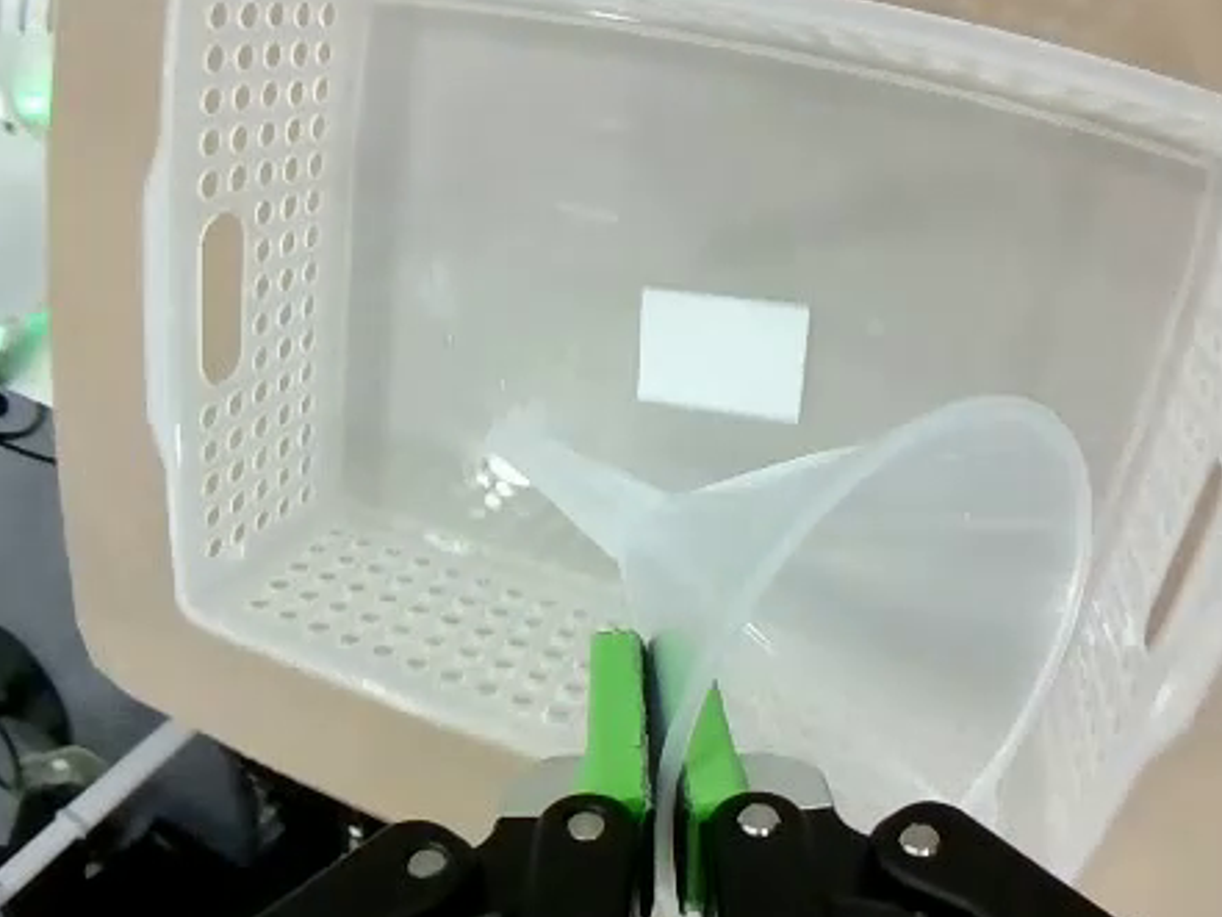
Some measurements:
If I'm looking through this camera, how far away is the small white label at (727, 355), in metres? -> 0.298 m
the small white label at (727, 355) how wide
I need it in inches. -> 1.4 in
